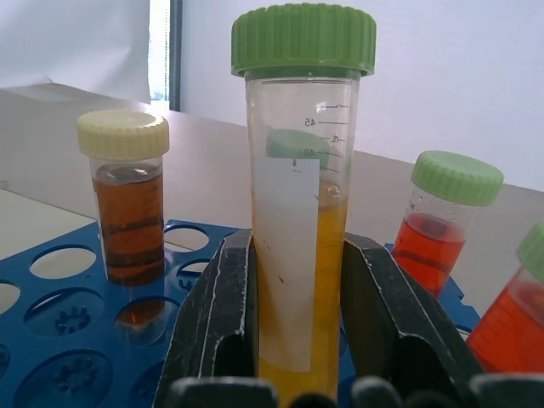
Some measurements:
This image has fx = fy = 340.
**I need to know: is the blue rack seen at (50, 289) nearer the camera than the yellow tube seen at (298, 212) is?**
nope

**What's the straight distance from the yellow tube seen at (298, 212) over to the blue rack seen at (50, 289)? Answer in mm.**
122

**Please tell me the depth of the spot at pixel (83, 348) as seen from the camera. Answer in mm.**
117

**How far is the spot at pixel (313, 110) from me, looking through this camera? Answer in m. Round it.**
0.07

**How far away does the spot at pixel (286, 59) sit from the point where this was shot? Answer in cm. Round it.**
7

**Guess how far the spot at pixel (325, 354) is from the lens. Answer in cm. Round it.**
9

